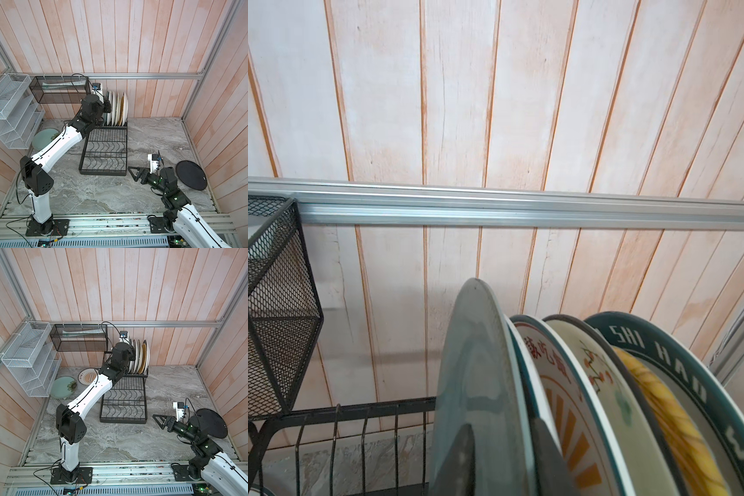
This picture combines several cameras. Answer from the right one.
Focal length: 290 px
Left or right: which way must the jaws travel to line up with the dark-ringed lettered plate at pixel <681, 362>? I'd say right.
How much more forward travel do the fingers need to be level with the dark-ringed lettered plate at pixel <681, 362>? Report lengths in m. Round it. Still 0.05 m.
